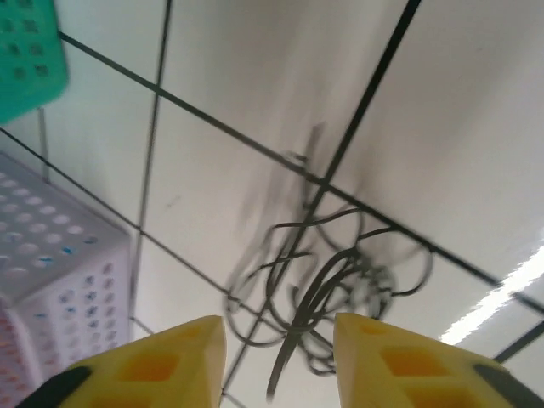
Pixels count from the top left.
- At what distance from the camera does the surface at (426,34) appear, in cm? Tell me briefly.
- In camera coordinates, the surface at (426,34) has a depth of 11.0 centimetres.
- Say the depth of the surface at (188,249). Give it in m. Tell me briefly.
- From where the picture was taken, the surface at (188,249) is about 0.213 metres away.
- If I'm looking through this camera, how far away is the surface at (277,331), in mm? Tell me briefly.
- Measured from the camera, the surface at (277,331) is 202 millimetres away.
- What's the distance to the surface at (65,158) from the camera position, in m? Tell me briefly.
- Relative to the camera, the surface at (65,158) sits at a depth of 0.238 metres.
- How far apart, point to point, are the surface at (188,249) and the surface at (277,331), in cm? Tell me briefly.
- The Euclidean distance from the surface at (188,249) to the surface at (277,331) measures 7.5 centimetres.
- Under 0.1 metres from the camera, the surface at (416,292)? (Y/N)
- N
